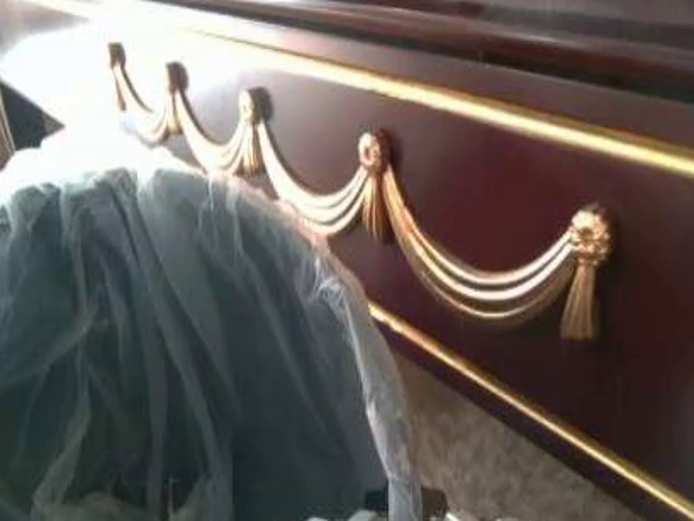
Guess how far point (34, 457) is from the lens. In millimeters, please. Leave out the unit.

217

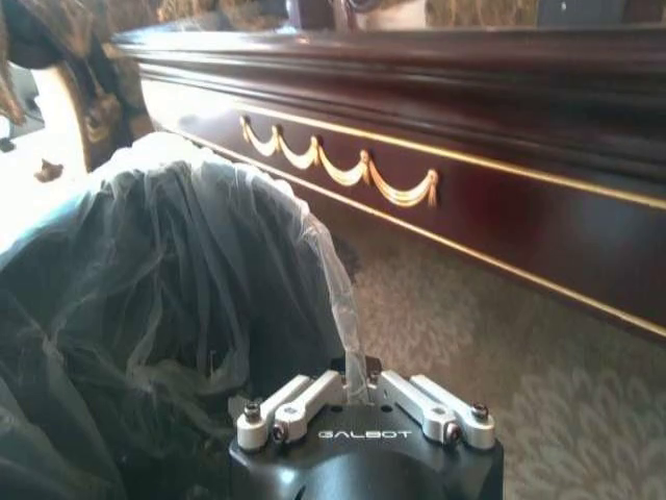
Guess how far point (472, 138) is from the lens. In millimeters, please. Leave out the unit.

375

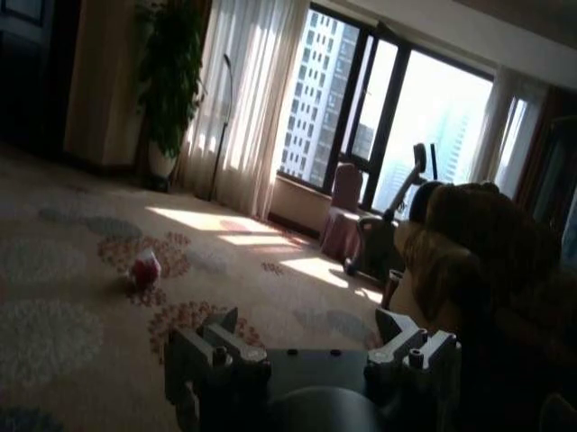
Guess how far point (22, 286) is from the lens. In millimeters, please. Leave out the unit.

1290

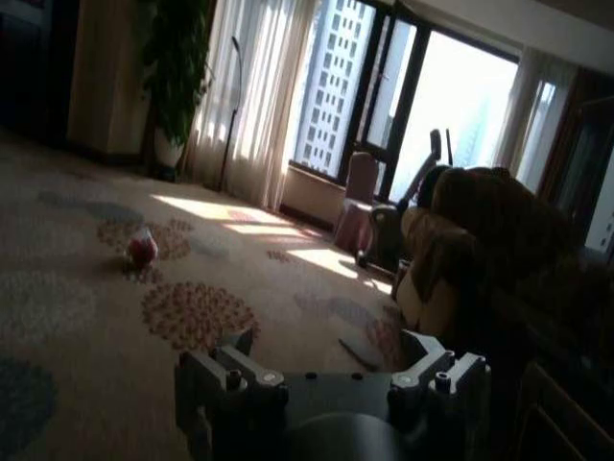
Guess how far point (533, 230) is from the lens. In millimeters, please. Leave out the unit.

2165

